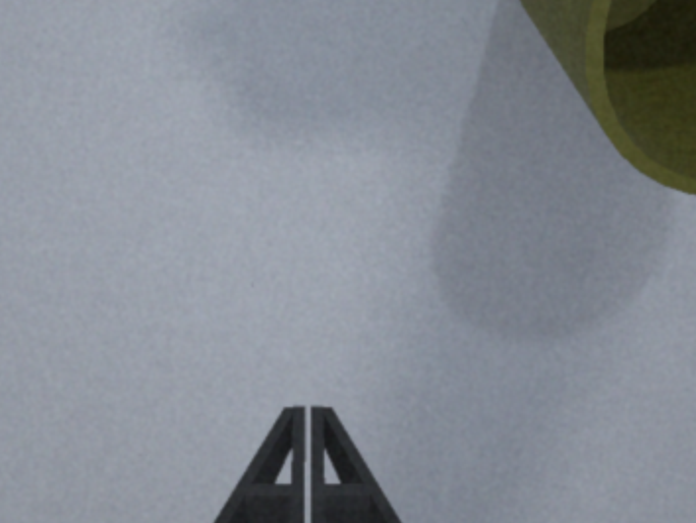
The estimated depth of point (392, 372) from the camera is 270 millimetres.
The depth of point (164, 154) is 220 millimetres.
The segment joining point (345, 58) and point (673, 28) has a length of 88 millimetres.
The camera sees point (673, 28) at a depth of 192 millimetres.
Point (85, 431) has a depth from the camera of 275 millimetres.
